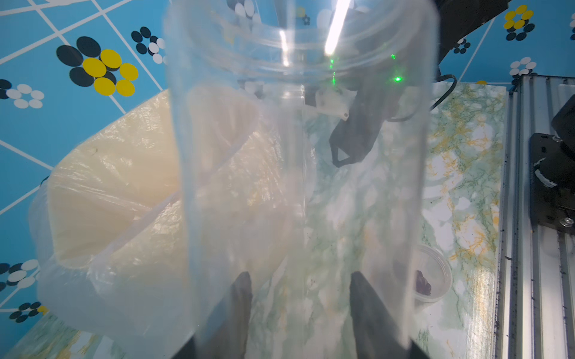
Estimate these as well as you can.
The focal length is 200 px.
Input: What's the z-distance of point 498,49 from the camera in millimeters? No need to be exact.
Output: About 518 mm.
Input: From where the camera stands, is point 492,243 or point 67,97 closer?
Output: Point 492,243.
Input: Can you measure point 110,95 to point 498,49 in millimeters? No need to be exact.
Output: About 942 mm.
